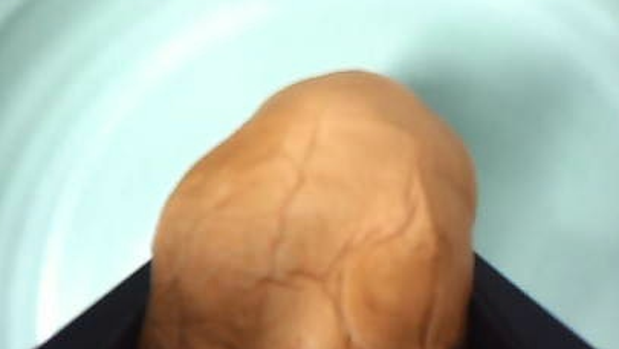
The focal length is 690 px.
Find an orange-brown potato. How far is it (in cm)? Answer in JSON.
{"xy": [303, 329], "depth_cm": 8.2}
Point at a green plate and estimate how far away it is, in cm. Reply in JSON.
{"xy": [606, 78], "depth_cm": 15.2}
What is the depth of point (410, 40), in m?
0.162
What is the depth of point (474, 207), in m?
0.102
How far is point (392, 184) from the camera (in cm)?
8.8
